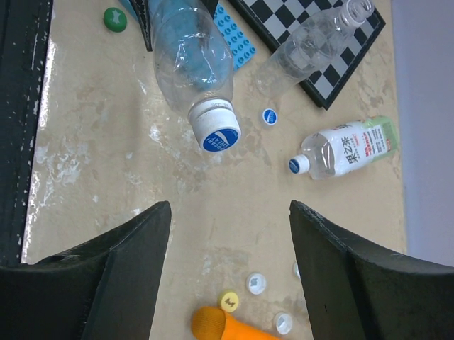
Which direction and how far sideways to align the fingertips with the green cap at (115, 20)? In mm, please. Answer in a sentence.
For the fingers to line up with the green cap at (115, 20), the hand should shift 158 millimetres left.

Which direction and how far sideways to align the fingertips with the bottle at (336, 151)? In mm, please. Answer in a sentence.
For the fingers to line up with the bottle at (336, 151), the hand should shift 169 millimetres right.

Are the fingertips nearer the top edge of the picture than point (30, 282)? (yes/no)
Yes.

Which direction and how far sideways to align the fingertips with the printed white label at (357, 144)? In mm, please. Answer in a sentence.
For the fingers to line up with the printed white label at (357, 144), the hand should shift 211 millimetres right.

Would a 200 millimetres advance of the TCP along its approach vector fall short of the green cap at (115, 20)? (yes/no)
yes

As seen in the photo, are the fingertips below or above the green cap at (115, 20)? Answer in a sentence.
In the photo, the fingertips are below the green cap at (115, 20).

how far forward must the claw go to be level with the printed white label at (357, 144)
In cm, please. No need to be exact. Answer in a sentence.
In the gripper's forward direction, the gap from the tips to the printed white label at (357, 144) measures 26 centimetres.

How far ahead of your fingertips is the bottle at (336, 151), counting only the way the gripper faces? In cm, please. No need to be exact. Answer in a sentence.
The approach-axis offset between the TCP and the bottle at (336, 151) is 23 centimetres.

